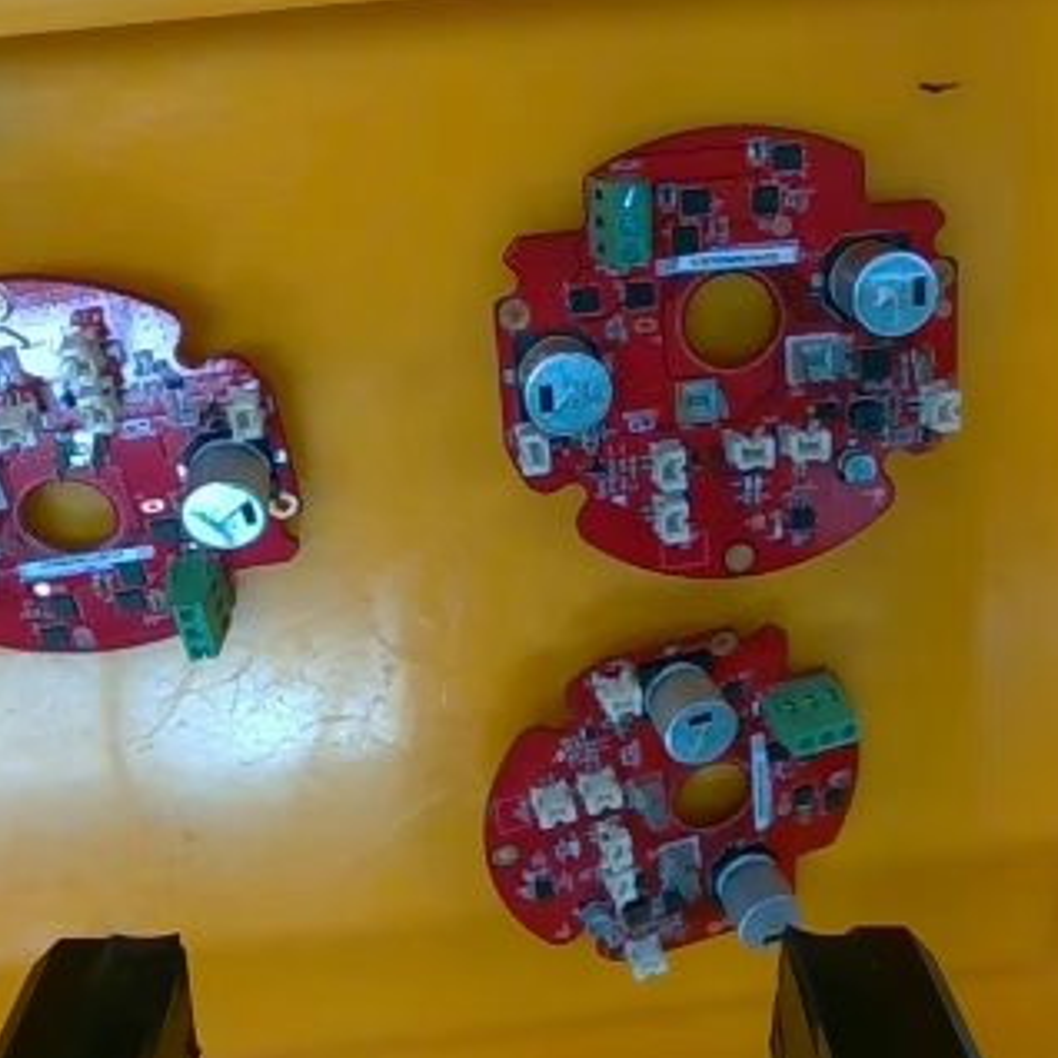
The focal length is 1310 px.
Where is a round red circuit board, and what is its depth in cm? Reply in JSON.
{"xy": [600, 823], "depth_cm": 29.4}
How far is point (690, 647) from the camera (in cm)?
28.8
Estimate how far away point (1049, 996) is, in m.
0.33
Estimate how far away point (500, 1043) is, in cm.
33.8
